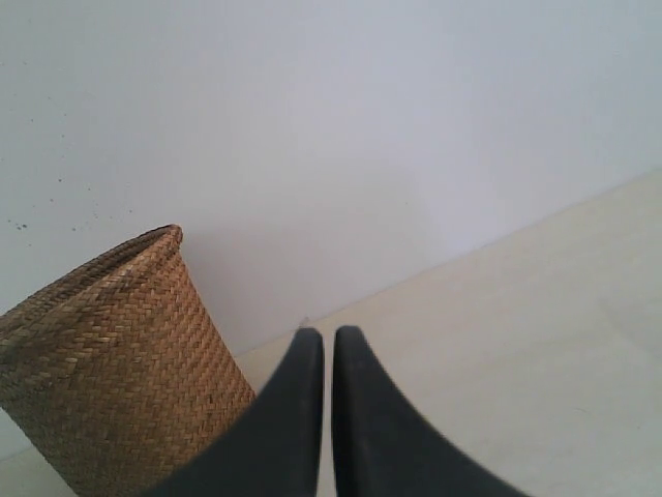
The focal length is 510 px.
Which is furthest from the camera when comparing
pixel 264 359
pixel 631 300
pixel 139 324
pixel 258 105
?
pixel 264 359

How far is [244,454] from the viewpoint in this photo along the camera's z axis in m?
0.068

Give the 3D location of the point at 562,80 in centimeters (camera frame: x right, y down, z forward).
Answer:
(27.0, -17.0, 59.7)

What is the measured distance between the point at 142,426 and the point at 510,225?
48.9 centimetres

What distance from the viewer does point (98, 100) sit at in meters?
0.657

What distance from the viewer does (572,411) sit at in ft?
1.224

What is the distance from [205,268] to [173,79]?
26.2 centimetres

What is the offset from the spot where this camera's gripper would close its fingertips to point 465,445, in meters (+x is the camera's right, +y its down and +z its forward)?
(0.106, 0.137, 0.276)

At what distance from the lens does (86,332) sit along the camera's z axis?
0.459 meters

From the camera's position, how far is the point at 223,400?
21.98 inches

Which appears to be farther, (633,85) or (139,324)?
(633,85)

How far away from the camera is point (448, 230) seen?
2.223ft

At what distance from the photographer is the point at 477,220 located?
669 millimetres

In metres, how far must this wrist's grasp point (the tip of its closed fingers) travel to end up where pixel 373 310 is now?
0.564

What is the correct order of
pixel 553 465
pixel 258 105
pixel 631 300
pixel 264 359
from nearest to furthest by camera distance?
pixel 553 465 → pixel 631 300 → pixel 258 105 → pixel 264 359

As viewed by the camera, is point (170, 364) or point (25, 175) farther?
point (25, 175)

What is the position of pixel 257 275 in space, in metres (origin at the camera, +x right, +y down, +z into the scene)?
(-0.103, 0.070, 0.729)

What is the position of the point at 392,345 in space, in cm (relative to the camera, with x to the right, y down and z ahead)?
(7.2, 13.4, 57.8)

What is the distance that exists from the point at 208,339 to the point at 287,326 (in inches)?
7.87

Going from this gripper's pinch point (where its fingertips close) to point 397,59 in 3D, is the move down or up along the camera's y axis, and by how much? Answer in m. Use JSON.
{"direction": "up", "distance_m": 0.229}

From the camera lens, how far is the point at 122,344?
47.9 cm

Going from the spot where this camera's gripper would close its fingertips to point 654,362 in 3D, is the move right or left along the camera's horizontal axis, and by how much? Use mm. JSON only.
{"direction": "right", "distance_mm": 237}

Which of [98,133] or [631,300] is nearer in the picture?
[631,300]

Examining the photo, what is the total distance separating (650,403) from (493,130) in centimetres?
36.6

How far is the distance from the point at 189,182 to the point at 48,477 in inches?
18.74

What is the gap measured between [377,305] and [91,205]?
0.418 metres

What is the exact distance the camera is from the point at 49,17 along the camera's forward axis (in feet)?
2.050
